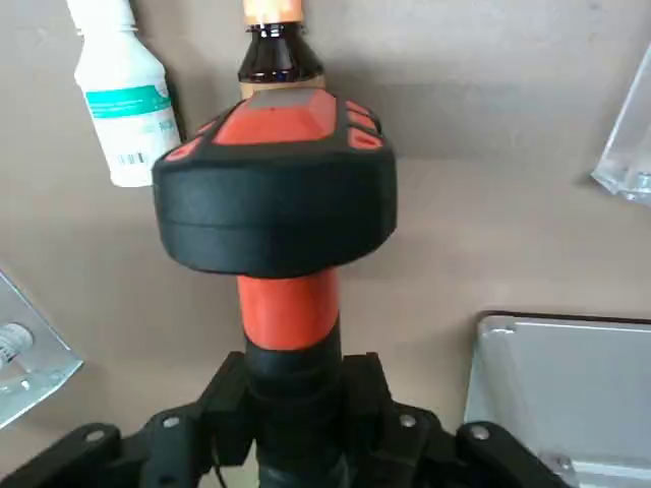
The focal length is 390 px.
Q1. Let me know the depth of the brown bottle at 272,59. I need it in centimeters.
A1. 18.9 cm.

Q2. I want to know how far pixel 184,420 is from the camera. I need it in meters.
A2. 0.101 m.

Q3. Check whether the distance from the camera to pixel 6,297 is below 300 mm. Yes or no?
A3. No.

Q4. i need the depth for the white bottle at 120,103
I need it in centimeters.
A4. 20.7 cm.

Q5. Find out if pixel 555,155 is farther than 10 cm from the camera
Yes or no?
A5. Yes.

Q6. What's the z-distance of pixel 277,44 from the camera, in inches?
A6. 7.4 in.

